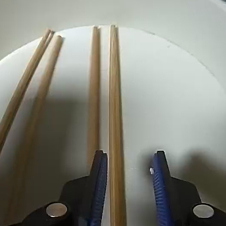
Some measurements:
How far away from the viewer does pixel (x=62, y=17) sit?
~22.7 cm

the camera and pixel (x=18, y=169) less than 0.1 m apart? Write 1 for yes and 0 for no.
0

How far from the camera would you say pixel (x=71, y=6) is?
~21.7 cm

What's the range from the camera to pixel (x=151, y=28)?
~20.5 cm

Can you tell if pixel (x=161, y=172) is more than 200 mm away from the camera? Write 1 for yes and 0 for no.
0

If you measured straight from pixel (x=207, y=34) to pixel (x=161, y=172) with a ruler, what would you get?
~10.2 cm

